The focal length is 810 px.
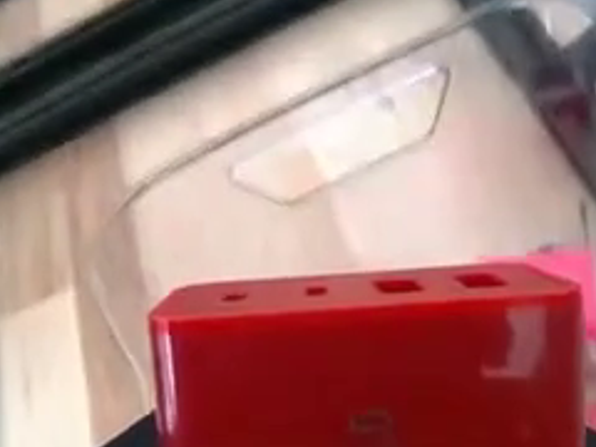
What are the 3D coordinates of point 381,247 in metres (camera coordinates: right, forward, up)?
(0.034, 0.336, -0.010)

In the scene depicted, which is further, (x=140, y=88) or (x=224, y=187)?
(x=140, y=88)

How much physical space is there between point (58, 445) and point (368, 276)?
11.06 inches

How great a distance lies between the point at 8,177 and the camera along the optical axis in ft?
1.524

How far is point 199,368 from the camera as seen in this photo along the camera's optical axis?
8.1 cm

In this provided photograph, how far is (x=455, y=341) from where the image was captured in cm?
7.9

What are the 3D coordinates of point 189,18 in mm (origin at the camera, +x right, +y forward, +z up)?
(-60, 463, 112)

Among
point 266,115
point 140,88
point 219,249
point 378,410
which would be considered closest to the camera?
point 378,410

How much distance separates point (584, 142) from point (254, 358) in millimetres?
273

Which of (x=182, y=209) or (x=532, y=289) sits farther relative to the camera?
(x=182, y=209)

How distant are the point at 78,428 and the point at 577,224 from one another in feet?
0.720

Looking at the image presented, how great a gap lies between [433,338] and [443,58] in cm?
32.6

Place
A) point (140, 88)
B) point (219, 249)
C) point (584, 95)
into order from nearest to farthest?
1. point (584, 95)
2. point (219, 249)
3. point (140, 88)

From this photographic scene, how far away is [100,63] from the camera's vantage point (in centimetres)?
46.9

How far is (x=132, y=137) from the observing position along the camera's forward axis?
0.443m

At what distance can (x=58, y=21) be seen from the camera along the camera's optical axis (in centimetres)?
53.0

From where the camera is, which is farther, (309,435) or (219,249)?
(219,249)

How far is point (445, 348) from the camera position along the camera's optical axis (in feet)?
0.261

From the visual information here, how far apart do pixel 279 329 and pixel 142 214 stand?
33.3 cm

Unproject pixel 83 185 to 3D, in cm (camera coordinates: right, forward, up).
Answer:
(-11.5, 43.5, 2.0)

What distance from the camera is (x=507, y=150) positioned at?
1.123ft

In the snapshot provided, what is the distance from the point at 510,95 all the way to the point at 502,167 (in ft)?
0.130

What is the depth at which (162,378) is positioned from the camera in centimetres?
8.3
